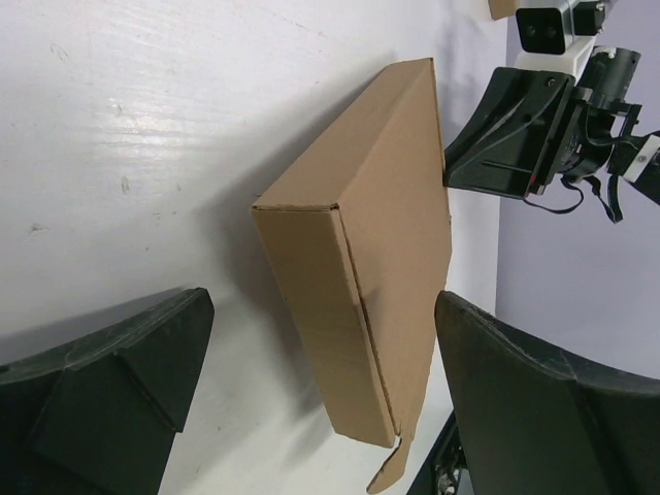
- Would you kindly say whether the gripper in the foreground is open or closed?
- It is open.
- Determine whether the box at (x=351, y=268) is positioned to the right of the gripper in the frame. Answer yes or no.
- Yes
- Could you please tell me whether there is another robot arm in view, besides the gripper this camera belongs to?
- Yes, part of another robot arm is visible at the upper right.
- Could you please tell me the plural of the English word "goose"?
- Geese.
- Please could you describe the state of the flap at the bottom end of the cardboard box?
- The flap is sticking out from the box rather than tucked in.
